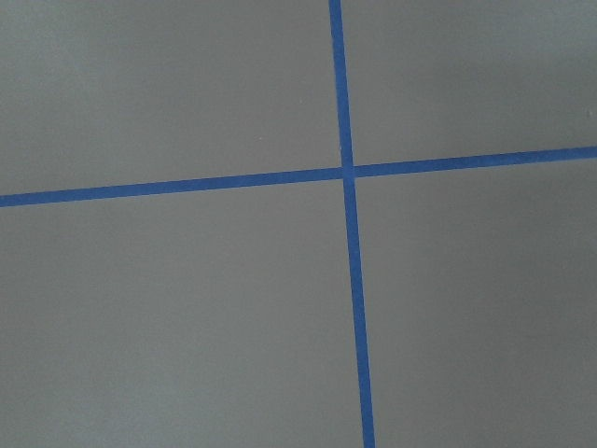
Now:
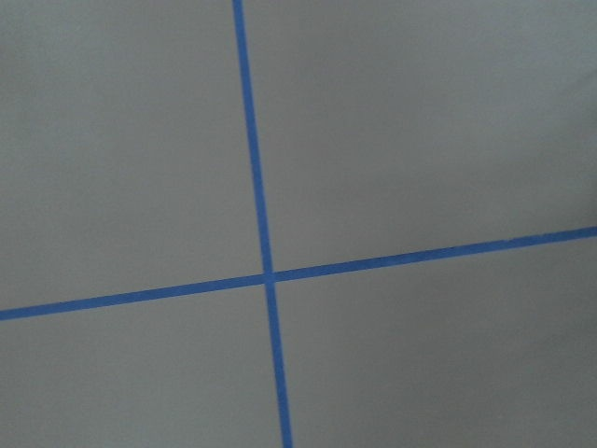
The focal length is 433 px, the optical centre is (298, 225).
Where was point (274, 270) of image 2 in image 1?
[354, 164]
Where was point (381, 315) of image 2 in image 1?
[472, 222]
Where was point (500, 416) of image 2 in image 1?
[595, 340]
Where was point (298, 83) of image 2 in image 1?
out of view
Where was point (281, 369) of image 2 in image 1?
[354, 275]
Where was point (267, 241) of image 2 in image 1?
[347, 129]
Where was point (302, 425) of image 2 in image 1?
[374, 337]
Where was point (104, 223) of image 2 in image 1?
[158, 98]
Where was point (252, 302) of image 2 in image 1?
[326, 199]
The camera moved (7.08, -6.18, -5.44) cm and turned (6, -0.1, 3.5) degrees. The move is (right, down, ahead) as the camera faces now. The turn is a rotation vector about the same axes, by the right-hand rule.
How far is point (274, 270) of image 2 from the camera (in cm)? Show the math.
In image 1: (354, 164)
Lens distortion: small
Corrected for the turn = (354, 164) rotated by (-6, 0.1, -3.5) degrees = (352, 206)
Disparity in x = 352 - 274 = 78 px
Pixels from centre = 352 - 298 = 54 px
Depth = (focal length · move right - pixels from centre · move ahead) / disparity = (433 · 7.08 - 54 · (-5.44)) / 78 = (3065.64 - (-293.76)) / 78 = 3359.4 / 78 = 43.1 cm
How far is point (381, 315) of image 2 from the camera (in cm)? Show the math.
In image 1: (472, 222)
Lens distortion: small
Corrected for the turn = (472, 222) rotated by (-6, 0.1, -3.5) degrees = (474, 257)
Disparity in x = 474 - 381 = 93 px
Pixels from centre = 474 - 298 = 176 px
Depth = (focal length · move right - pixels from centre · move ahead) / disparity = (433 · 7.08 - 176 · (-5.44)) / 93 = (3065.64 - (-957.44)) / 93 = 4023.08 / 93 = 43.3 cm
